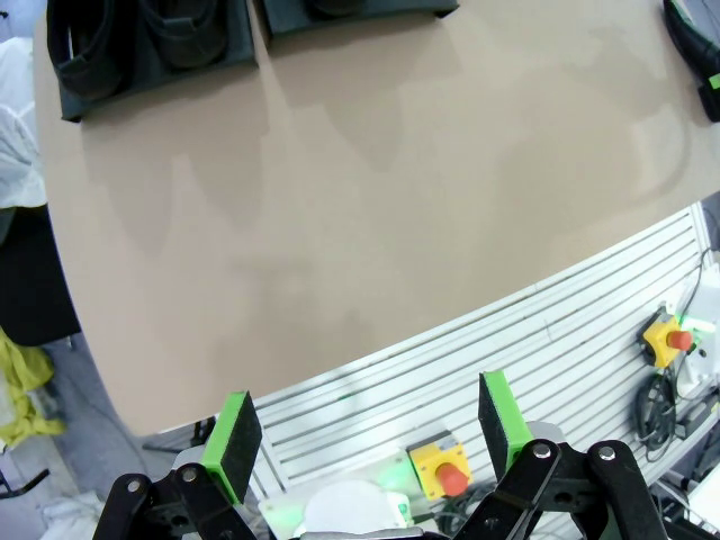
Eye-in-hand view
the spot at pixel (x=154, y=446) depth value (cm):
123.9
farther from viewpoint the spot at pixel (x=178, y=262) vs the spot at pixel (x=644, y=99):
spot at pixel (x=644, y=99)
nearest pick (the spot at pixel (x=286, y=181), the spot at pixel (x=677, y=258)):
spot at pixel (x=286, y=181)
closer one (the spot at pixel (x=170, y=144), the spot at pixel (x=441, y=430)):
spot at pixel (x=170, y=144)
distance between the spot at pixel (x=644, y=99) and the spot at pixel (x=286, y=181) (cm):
57.2
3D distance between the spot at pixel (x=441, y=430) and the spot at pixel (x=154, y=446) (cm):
113.6
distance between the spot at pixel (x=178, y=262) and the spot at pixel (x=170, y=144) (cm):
13.0
